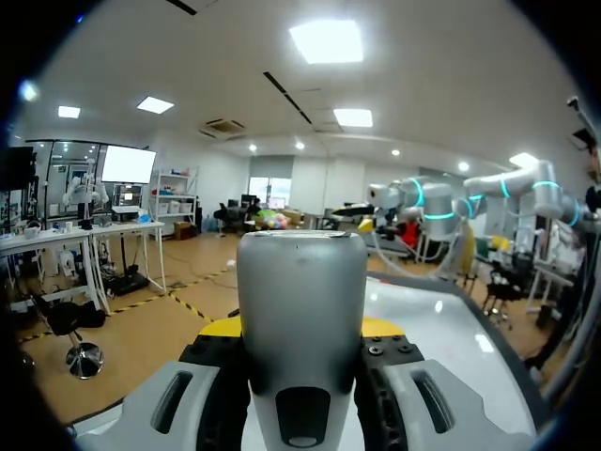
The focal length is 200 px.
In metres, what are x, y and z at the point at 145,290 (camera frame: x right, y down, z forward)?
(-1.717, 0.626, 1.555)

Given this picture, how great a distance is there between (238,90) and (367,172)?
3475mm

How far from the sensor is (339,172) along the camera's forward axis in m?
4.766

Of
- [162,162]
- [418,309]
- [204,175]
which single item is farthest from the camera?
[204,175]

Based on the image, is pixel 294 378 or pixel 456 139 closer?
pixel 294 378

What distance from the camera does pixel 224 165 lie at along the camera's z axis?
16.654 feet

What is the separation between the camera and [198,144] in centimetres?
422.8

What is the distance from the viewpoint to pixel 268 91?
7.497 feet

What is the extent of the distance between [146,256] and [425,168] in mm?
5842

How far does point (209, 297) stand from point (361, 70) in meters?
2.983

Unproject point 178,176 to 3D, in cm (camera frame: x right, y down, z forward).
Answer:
(-290.5, -129.5, 378.4)

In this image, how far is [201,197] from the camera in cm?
467.0

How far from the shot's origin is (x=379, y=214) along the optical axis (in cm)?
54.3

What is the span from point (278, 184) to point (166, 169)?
2.983 m

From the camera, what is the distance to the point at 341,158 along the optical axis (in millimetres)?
4732

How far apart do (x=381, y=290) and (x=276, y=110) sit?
333.2 centimetres

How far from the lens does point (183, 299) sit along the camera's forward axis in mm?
1647

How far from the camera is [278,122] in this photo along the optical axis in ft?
11.338

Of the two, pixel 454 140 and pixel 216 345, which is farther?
pixel 454 140

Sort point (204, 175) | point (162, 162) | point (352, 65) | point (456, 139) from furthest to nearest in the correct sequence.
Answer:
point (204, 175) → point (162, 162) → point (456, 139) → point (352, 65)

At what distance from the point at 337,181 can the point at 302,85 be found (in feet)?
9.542

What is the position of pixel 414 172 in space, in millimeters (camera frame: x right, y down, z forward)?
(2692, -1479, 4222)

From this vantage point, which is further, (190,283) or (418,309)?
(190,283)
